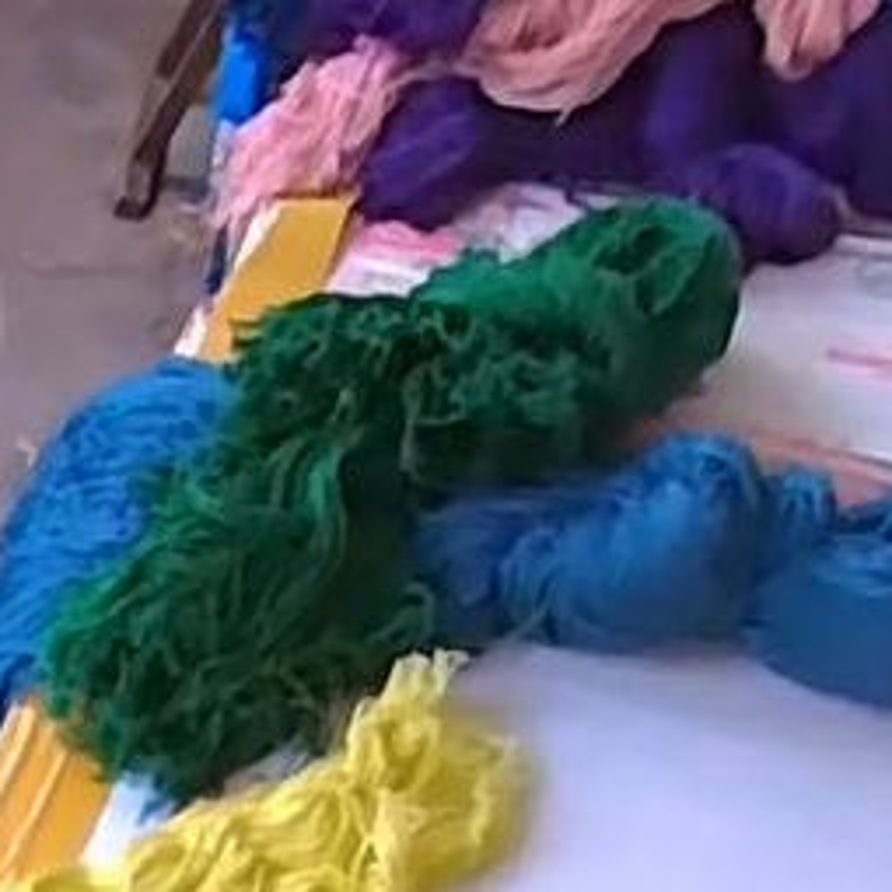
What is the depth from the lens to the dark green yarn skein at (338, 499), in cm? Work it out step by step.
Edges: (108, 775), (694, 202)
Real size across the view ≈ 31.0 cm
Size in the image = √((694 - 108)² + (775 - 202)²) = 820 px
Focal length ≈ 1980 px
Depth = focal length × real size / size in the image = 1980 × 31.0 / 820 = 74.9 cm
